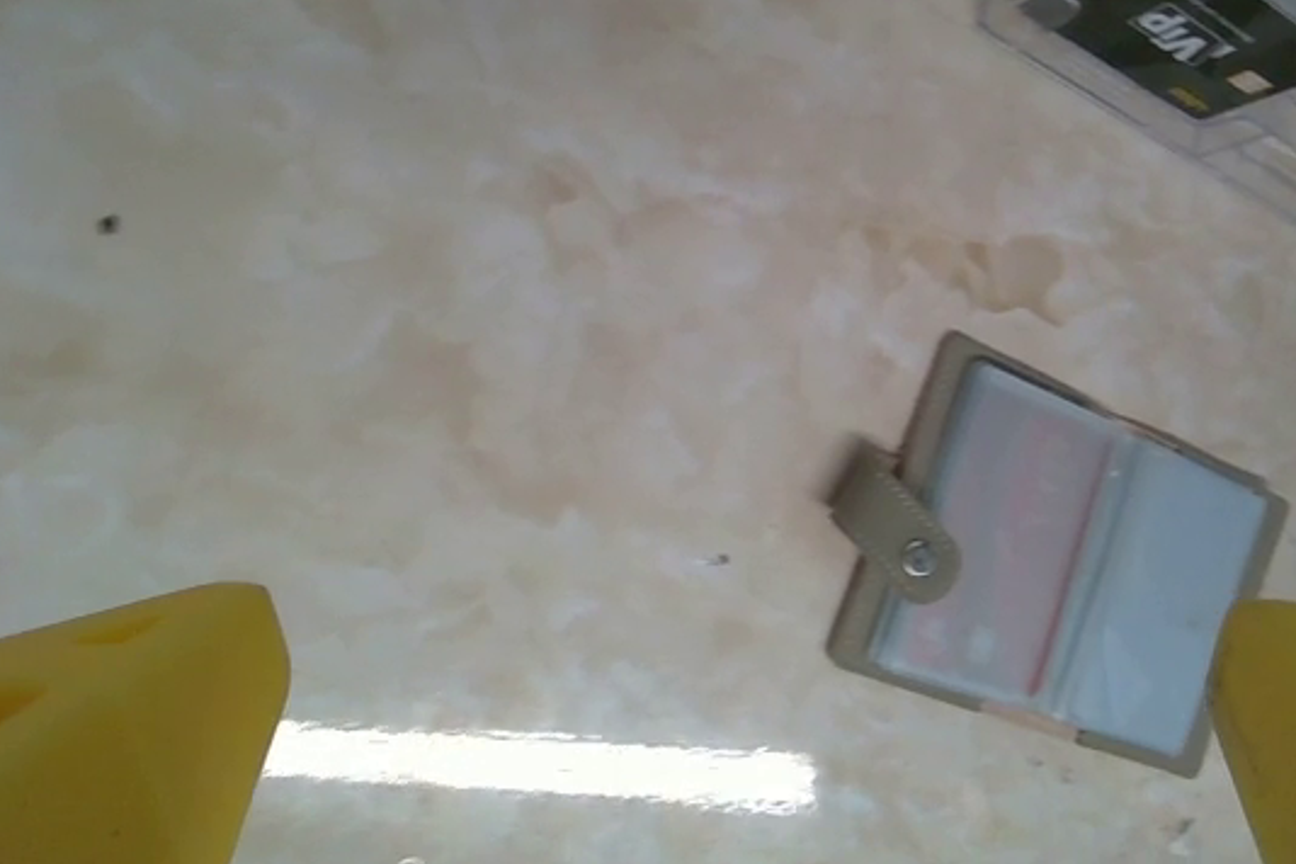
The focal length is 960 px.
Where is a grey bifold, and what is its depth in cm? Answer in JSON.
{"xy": [1064, 588], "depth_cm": 30.1}
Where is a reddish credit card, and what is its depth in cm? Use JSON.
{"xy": [1025, 503], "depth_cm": 29.4}
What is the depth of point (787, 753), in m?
0.272
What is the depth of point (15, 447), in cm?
19.8
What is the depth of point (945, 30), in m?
0.290
